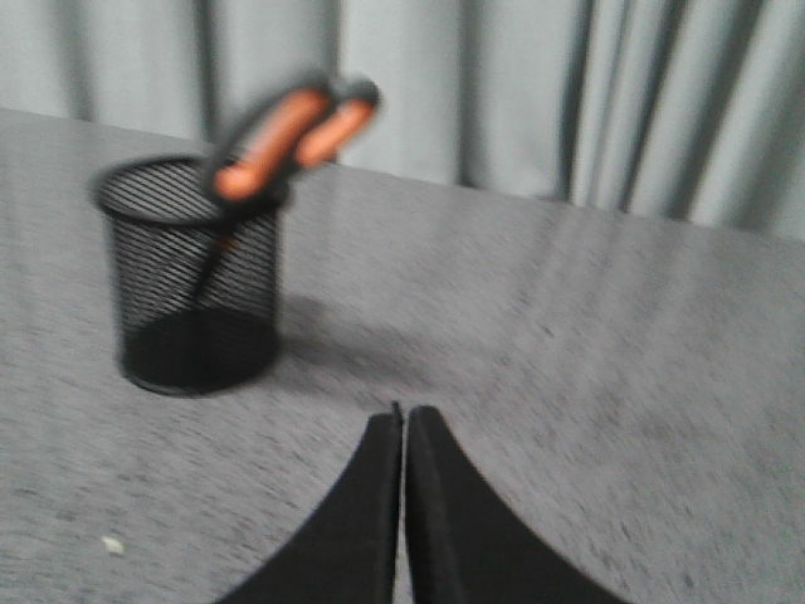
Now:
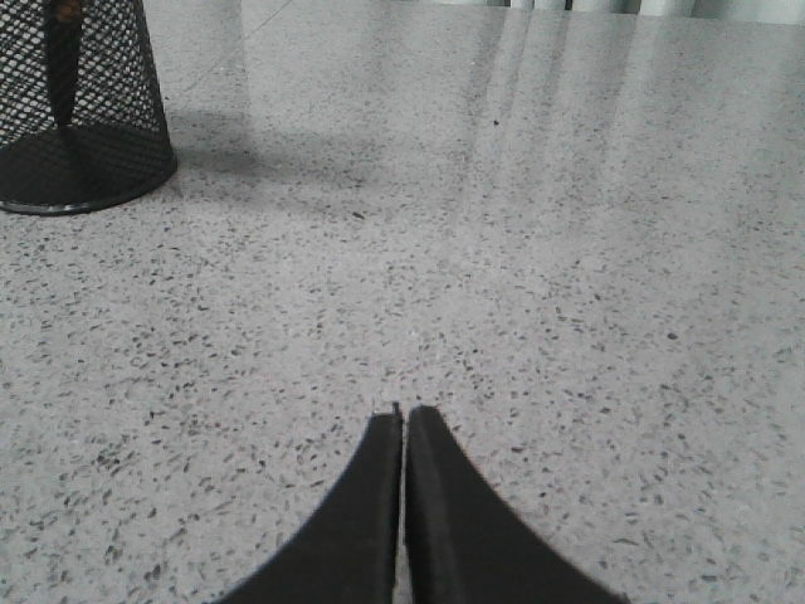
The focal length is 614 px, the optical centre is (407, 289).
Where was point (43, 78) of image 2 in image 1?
[191, 284]
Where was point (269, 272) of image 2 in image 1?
hidden
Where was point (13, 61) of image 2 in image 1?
[174, 269]
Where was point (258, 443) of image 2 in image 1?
out of view
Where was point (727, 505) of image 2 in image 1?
out of view
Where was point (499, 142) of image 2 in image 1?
[553, 354]
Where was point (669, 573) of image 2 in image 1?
out of view
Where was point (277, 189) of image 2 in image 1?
[360, 386]
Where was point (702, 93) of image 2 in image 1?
[742, 317]
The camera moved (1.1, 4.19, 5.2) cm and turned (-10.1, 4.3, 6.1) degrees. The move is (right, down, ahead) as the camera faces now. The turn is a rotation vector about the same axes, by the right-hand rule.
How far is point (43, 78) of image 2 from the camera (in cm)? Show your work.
Same point in image 1: (191, 284)
Lens distortion: small
With the camera's turn undone = (191, 284) rotated by (10.1, -4.3, -6.1) degrees = (129, 200)
Parallax in y = 200 − 78 = 122 px
Pixels from centre = 200 − 289 = -89 px
Depth = (focal length × move down − pixels from centre × move ahead) ÷ parallax = (614 × 4.19 − (-89) × 5.2) ÷ 122 = (2572.66 − (-462.8)) ÷ 122 = 3035.46 ÷ 122 = 24.9 cm
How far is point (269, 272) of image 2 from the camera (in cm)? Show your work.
Same point in image 1: hidden, so can't triangulate
Estimated depth ≈ 22.5 cm
